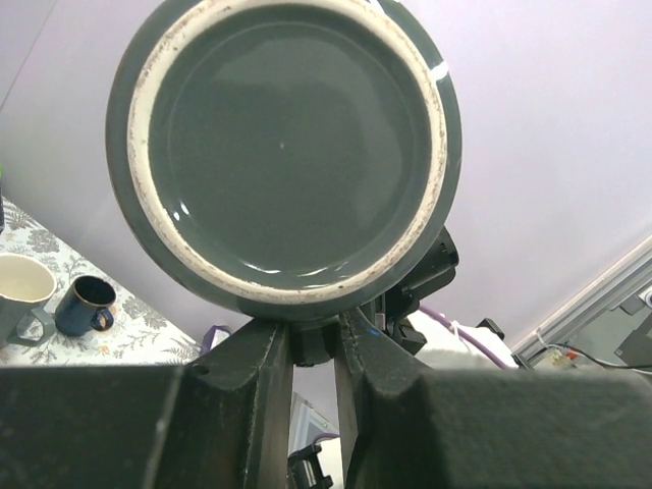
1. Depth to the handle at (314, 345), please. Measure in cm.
It's 11.3 cm away.
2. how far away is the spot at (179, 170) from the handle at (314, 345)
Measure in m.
About 0.059 m apart.
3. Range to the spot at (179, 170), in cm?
Close to 9.0 cm.
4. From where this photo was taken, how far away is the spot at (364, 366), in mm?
About 77 mm.
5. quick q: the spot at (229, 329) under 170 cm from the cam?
yes
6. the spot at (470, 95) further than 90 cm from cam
no
